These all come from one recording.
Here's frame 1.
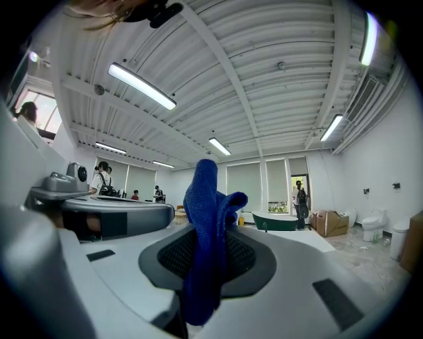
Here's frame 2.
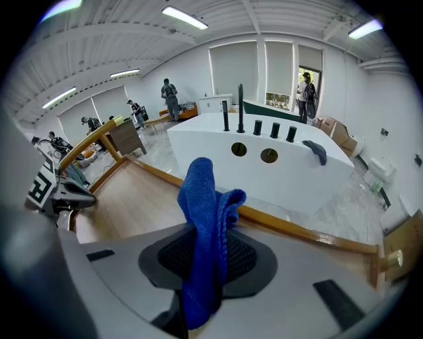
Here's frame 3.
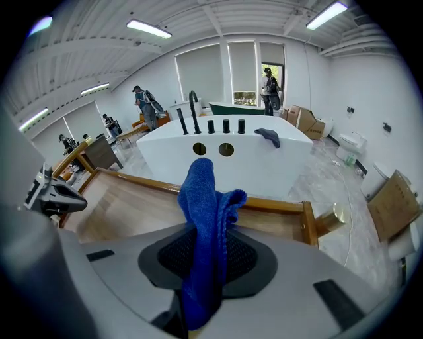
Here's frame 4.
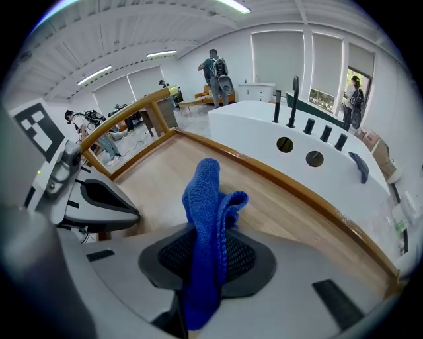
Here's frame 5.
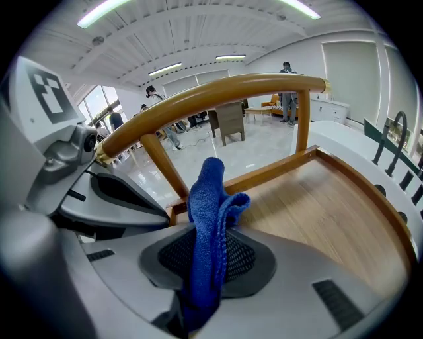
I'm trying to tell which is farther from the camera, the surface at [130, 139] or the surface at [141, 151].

the surface at [141, 151]

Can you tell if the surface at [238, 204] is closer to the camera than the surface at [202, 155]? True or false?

true

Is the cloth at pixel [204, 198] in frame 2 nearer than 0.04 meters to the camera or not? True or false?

false

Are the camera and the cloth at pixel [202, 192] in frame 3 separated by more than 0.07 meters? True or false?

true

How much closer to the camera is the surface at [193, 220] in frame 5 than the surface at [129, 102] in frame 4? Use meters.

3.15 meters

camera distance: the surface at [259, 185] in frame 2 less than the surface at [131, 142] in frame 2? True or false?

true

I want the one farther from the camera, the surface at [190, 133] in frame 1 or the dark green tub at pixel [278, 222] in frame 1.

the surface at [190, 133] in frame 1

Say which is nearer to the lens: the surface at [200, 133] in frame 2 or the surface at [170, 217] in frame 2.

the surface at [170, 217] in frame 2

